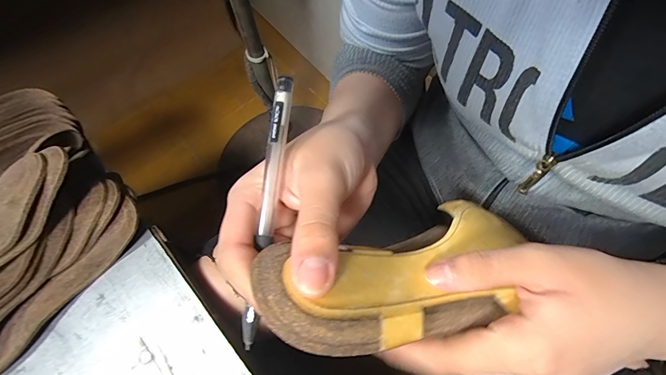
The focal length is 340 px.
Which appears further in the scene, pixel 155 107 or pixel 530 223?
pixel 155 107

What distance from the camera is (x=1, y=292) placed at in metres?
0.310

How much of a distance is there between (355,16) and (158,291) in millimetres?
332

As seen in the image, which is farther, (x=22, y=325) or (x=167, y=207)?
(x=167, y=207)

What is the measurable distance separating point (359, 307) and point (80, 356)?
0.337 m

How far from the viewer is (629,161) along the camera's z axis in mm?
175

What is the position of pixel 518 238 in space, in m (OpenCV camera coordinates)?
(0.138, 0.038, 0.256)

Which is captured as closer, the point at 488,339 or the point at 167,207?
the point at 488,339

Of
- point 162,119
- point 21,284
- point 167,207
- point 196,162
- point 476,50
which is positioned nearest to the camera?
point 476,50

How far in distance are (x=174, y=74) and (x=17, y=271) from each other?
1.182 meters

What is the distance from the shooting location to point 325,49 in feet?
3.456

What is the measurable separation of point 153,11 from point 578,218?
119.6cm

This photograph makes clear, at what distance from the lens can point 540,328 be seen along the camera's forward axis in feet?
0.523

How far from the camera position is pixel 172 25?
1.160 meters

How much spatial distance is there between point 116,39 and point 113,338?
97.2 cm

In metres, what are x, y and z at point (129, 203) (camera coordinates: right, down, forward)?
(-0.214, 0.017, 0.360)

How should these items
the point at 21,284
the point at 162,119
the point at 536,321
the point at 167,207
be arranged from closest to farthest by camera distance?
the point at 536,321
the point at 21,284
the point at 167,207
the point at 162,119

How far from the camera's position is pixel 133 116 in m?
1.008

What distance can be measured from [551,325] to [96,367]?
1.266ft

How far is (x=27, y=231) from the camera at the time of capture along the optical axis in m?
0.304

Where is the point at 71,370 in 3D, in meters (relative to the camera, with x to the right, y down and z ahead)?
(-0.251, 0.176, 0.330)

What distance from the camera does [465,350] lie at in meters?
0.165

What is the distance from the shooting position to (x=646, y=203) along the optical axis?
7.73 inches
